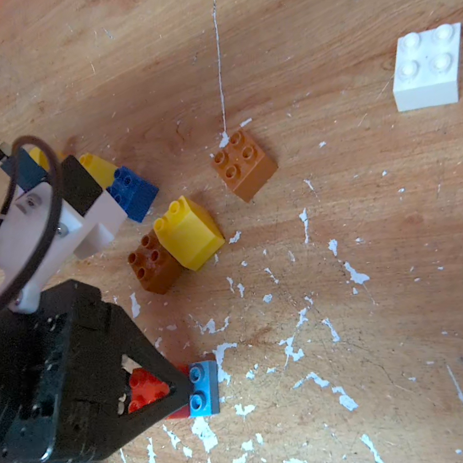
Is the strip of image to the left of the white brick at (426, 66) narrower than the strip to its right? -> no
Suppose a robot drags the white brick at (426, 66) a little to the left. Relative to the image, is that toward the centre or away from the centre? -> toward the centre
